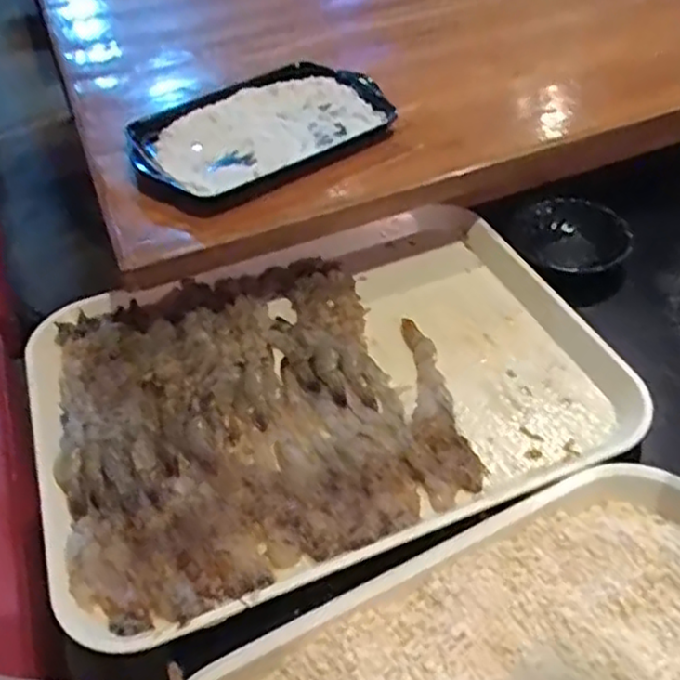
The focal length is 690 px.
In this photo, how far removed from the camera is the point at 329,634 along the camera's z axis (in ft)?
1.063

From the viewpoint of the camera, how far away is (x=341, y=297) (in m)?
0.502

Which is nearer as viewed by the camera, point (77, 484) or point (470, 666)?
point (470, 666)

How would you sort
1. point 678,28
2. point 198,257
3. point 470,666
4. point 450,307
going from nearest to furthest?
point 470,666, point 198,257, point 450,307, point 678,28

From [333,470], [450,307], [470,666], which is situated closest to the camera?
[470,666]

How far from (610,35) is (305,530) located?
1.780 feet

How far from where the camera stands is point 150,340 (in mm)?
479

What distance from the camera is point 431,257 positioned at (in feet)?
1.756

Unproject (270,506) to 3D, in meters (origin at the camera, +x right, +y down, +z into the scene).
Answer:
(-0.038, 0.092, 0.382)

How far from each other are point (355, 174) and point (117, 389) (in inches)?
8.73

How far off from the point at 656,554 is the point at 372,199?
0.932 ft

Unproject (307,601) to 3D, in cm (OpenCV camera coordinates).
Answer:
(-1.6, 12.7, 33.7)

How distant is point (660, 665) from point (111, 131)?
51.8 centimetres

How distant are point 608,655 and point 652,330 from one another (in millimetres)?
242

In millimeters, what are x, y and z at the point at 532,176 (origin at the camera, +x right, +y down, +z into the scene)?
(147, -125, 532)

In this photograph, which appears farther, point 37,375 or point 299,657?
point 37,375

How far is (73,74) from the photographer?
65.8 centimetres

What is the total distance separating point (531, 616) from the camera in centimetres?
33.2

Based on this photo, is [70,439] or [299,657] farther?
[70,439]

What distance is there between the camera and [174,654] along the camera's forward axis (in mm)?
333

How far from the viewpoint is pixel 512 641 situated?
0.325 m

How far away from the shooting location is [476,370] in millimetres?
453

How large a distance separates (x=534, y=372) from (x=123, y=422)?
0.854 ft
